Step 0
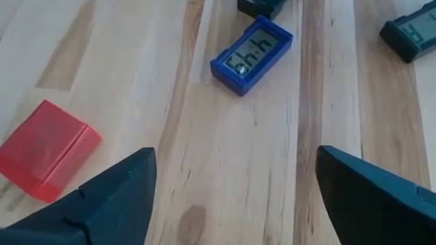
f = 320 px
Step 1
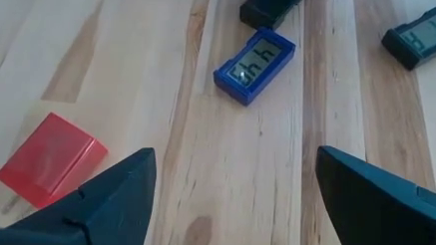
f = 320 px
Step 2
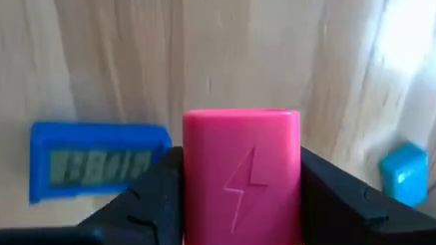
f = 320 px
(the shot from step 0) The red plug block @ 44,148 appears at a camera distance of 8.3 in.
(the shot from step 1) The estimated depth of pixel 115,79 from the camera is 10.6 in.
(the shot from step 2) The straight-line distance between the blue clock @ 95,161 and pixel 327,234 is 4.2 in.
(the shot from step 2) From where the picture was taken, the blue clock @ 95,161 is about 5.7 in away.
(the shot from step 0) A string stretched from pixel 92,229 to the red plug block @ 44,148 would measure 6.9 in.
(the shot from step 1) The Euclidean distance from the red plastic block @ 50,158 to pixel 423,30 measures 11.7 in.
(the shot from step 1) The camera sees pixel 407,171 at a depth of 8.9 in.
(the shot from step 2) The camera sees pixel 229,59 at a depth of 6.4 in.
